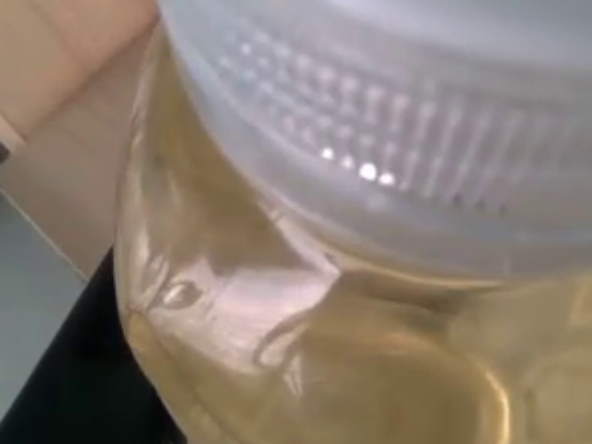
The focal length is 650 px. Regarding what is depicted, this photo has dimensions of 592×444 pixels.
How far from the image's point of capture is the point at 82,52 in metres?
0.823

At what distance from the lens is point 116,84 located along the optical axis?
0.807 metres

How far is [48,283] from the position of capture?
1.601m

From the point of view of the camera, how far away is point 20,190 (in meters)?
0.750

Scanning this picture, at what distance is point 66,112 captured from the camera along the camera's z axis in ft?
2.661

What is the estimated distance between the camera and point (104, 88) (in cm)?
81.1

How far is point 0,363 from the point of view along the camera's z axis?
149.1cm

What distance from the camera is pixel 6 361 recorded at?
1491 millimetres
